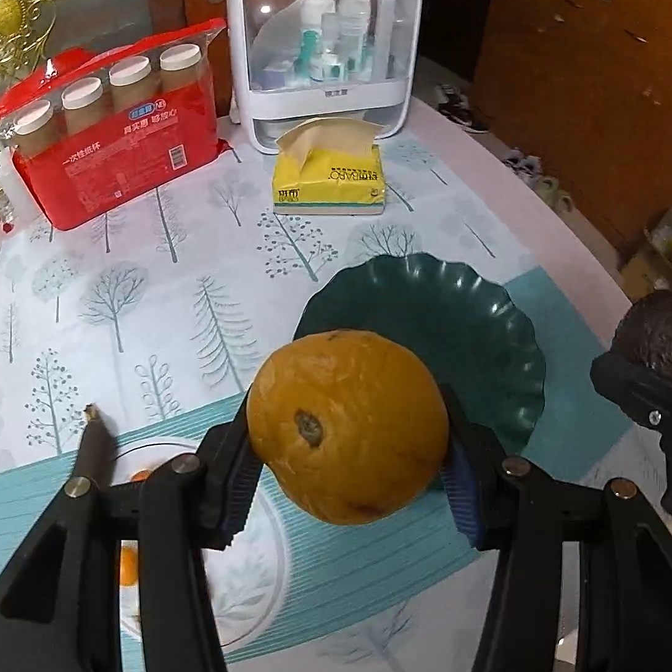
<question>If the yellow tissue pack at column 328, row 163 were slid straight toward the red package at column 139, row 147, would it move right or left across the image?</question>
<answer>left</answer>
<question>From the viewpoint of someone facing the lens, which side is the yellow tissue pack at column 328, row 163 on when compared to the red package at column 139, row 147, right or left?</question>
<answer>left</answer>
